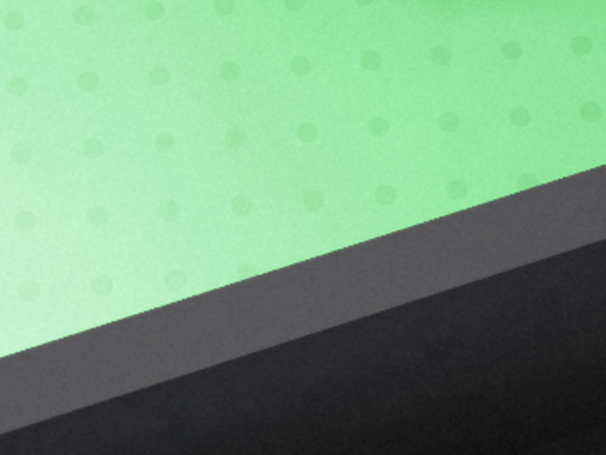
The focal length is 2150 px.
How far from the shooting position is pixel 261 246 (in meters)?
0.47

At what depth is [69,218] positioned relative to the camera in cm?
47.1

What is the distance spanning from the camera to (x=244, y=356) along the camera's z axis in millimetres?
290

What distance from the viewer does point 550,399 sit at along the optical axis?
407mm
